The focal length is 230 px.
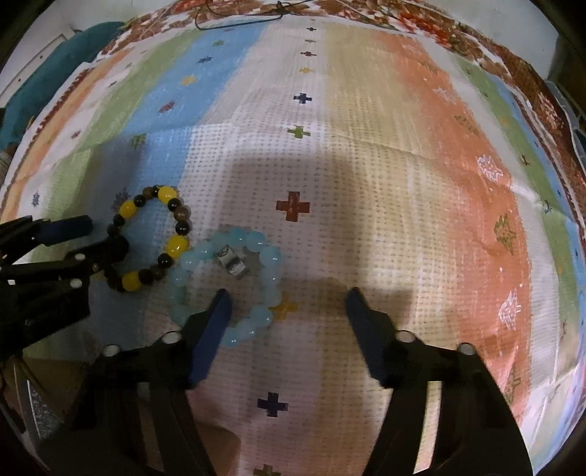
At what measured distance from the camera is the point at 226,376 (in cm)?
10.2

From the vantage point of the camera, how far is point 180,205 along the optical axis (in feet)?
0.442

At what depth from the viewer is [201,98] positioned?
0.591 ft

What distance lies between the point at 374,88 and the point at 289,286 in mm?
213

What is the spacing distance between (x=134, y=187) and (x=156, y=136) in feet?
0.167

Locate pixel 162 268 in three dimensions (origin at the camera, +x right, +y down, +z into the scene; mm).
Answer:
(-80, 18, 121)

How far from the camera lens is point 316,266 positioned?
0.405 feet

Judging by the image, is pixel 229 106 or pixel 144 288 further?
pixel 229 106

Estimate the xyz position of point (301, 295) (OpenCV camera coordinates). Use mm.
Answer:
(5, 30, 118)

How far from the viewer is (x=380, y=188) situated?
14.0cm

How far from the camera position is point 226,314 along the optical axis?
10.6 cm

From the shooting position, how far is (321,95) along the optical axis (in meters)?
0.177

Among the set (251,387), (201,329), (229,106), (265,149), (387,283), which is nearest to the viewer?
(201,329)

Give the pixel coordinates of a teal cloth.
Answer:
(54, 73)

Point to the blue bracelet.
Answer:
(227,285)

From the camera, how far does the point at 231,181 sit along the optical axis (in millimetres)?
142

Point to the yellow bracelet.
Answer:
(149, 241)

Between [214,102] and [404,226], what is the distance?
19.5cm

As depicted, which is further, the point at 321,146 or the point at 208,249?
the point at 321,146

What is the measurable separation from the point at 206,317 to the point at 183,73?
0.968 feet
